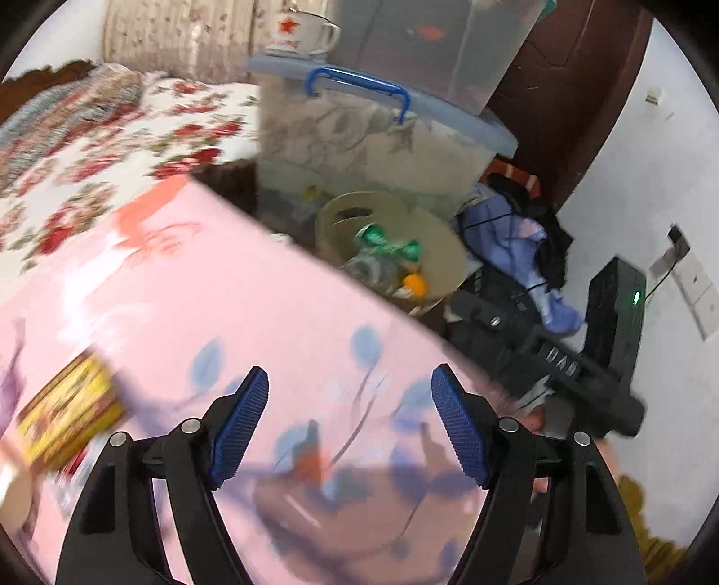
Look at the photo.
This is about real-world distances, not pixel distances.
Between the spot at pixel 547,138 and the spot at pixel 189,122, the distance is 53.2 in.
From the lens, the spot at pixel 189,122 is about 24.7 in away.
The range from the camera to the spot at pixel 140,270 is 9.0 in.
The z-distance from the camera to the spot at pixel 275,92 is 13.8 in.
